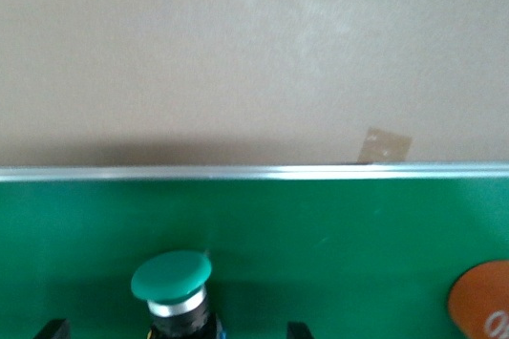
Prompt: Is the orange cylinder at [477, 301] the wrong answer to 'which is more to the left in this image, the orange cylinder at [477, 301] or the green-capped button at [168, 277]?'
(A) no
(B) yes
Response: B

Prompt: Of the gripper's right or left sides in the wrist camera view, which one has the orange cylinder at [477, 301]?
(A) right
(B) left
Response: A

Prompt: Relative to the green-capped button at [168, 277], is the camera's pointing error a rightward one?
(A) yes
(B) no
Response: A

